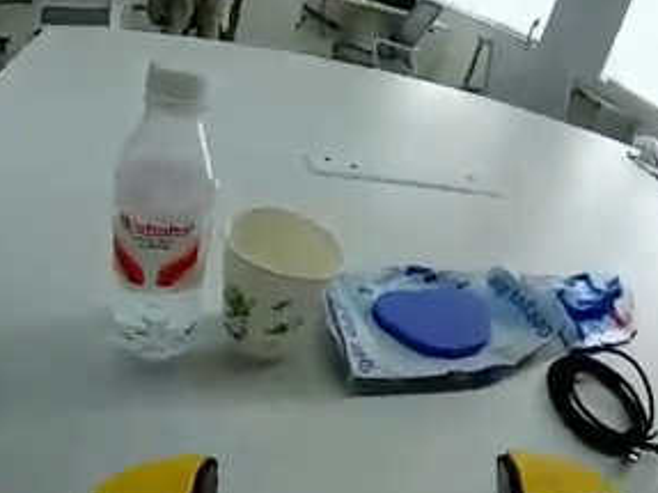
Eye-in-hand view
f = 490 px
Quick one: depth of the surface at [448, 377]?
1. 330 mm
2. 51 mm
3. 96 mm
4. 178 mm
1
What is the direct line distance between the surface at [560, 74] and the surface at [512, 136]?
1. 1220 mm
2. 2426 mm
2
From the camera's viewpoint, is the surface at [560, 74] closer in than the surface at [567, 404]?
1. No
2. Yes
1
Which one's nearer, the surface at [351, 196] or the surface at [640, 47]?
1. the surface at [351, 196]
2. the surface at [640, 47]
1
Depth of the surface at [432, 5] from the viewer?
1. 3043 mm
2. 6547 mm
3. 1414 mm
1
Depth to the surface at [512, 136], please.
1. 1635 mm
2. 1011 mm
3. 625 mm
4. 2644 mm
2
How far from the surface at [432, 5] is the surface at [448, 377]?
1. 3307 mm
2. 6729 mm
1
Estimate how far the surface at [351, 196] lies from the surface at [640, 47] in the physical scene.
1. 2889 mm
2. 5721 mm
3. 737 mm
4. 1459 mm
1
